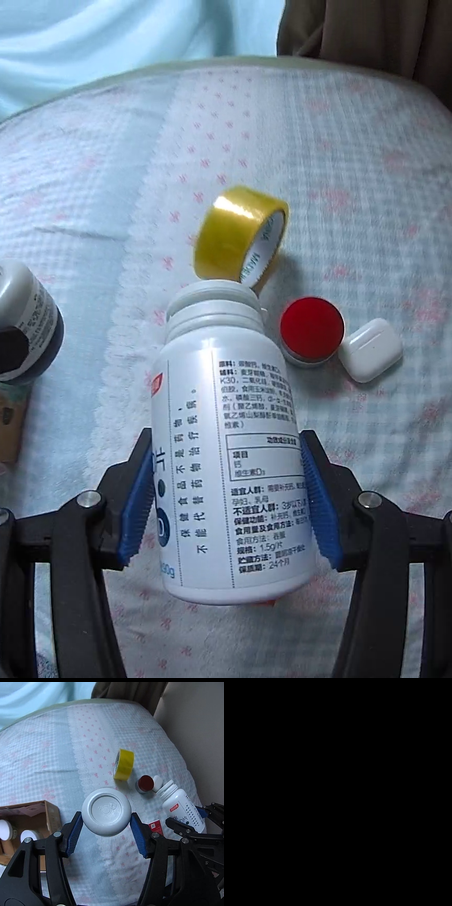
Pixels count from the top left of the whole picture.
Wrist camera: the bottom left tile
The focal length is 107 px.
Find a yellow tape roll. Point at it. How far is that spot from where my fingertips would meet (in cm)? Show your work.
Where the fingertips would meet: pixel (106, 815), depth: about 13.1 cm
Yellow tape roll: pixel (124, 766), depth: about 27.7 cm
Forward = object depth - fingertip depth = 27.7 - 13.1 = 14.6 cm
Right of the fingertips: about 4.7 cm
Down from the fingertips: about -8.9 cm
Straight-line distance = sqrt(forward^2 + right^2 + down^2) = sqrt(14.6^2 + 4.7^2 + (-8.9)^2) = 17.7 cm
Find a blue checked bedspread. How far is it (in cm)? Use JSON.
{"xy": [37, 759], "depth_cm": 32.7}
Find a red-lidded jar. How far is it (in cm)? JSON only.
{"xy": [144, 784], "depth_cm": 31.5}
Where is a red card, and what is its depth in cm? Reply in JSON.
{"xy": [155, 827], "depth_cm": 27.7}
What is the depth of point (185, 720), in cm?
42.8
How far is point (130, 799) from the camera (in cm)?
33.5
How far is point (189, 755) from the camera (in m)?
0.507
